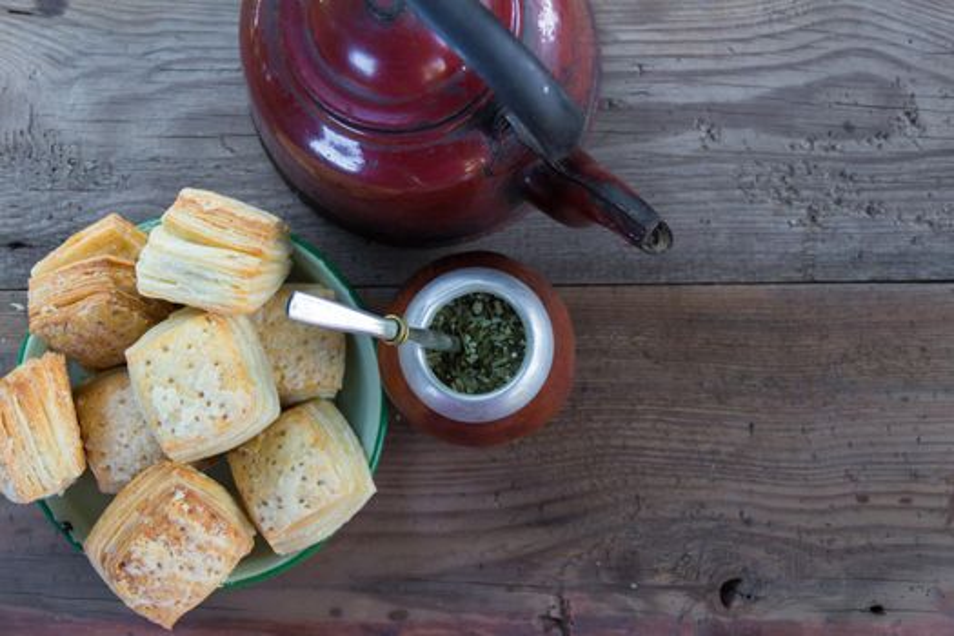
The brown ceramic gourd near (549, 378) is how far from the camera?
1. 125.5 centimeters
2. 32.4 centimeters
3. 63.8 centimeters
3
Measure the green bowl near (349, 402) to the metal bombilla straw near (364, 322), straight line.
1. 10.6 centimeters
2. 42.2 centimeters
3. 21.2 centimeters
1
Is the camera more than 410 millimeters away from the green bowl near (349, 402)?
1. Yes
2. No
1
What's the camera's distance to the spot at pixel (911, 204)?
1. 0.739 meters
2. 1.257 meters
1
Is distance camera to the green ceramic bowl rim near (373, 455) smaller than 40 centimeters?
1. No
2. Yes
1
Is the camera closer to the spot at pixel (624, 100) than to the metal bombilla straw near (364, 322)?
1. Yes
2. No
2
